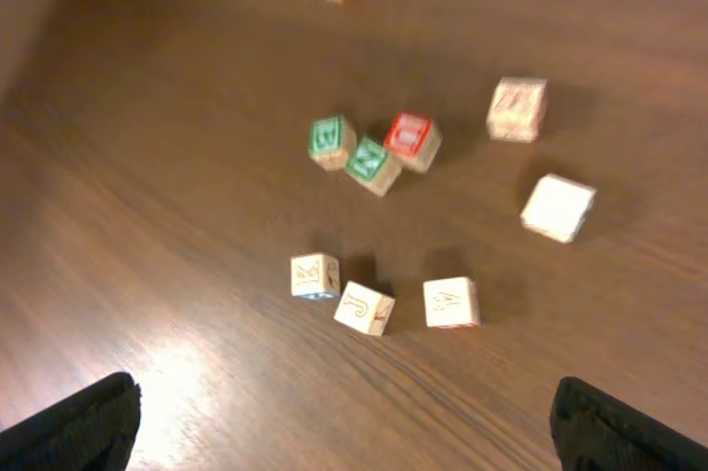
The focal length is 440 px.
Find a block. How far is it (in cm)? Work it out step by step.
Position in the image: (556, 208)
Edge pixels: (545, 235), (568, 180)
Apparent span = sqrt((568 - 545)^2 + (235 - 180)^2) = 60 px
Real span: about 3.7 cm
Distance from the camera = focal length * real span / apparent span = 440 * 3.7 / 60 = 27.1 cm
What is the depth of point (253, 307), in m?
0.39
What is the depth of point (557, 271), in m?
0.29
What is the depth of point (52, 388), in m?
0.48
